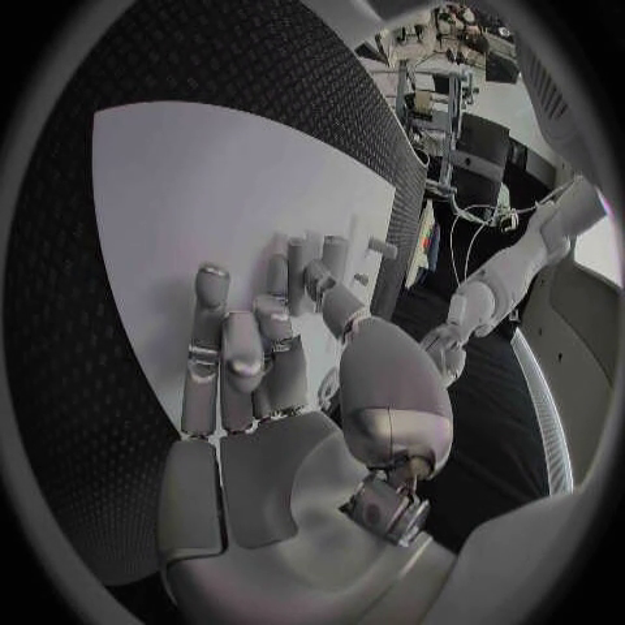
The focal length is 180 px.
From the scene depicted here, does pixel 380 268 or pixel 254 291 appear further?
pixel 380 268

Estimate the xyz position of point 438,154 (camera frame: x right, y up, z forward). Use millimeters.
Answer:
(1201, 1161, 1085)

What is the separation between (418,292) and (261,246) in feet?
7.947

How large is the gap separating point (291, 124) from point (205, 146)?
0.067 m

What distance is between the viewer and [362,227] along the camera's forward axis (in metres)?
0.220

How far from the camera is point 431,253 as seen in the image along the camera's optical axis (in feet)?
4.406

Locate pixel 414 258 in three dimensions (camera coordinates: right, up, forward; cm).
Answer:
(84.7, 33.7, 120.6)

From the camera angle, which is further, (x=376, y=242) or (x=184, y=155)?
(x=376, y=242)

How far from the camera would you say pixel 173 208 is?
70mm

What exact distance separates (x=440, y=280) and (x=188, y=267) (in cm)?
251.4

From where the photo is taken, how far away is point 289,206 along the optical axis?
0.125 m

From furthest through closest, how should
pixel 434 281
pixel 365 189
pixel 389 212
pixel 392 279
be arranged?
1. pixel 434 281
2. pixel 392 279
3. pixel 389 212
4. pixel 365 189

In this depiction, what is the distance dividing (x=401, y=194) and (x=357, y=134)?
0.739 ft

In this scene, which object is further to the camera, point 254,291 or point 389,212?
point 389,212

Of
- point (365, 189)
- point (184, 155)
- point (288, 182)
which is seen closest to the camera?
point (184, 155)

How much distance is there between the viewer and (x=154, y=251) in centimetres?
6.9

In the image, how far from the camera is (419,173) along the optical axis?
0.382m

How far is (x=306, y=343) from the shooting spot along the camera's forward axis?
0.717 feet

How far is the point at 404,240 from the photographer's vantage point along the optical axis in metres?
0.451

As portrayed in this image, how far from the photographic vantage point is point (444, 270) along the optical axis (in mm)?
1764

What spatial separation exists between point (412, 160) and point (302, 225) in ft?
1.218

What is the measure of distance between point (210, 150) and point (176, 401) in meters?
0.140

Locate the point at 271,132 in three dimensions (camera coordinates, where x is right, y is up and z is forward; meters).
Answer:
(-0.024, 0.095, 0.091)
